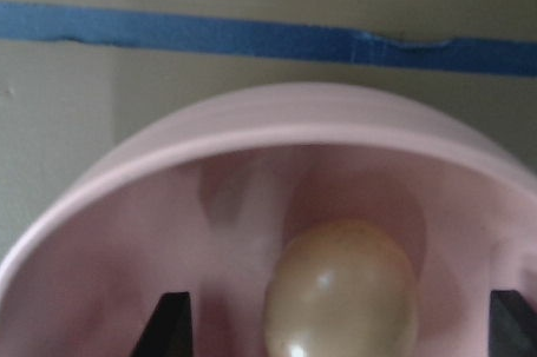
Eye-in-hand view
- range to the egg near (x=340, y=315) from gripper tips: 2.4 centimetres
